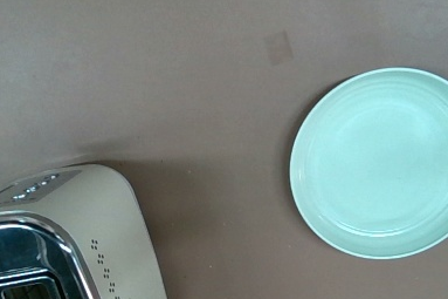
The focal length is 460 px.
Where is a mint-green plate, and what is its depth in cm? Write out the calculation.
Location: (391, 156)
Edges: (390, 68), (390, 258)
Span in pixels = 258 − 68 = 190 px
True span ≈ 20.1 cm
Distance = focal length × true span / span in pixels = 460 × 20.1 / 190 = 48.7 cm
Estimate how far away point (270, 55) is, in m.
0.456
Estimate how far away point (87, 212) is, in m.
0.375
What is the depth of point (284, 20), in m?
0.446
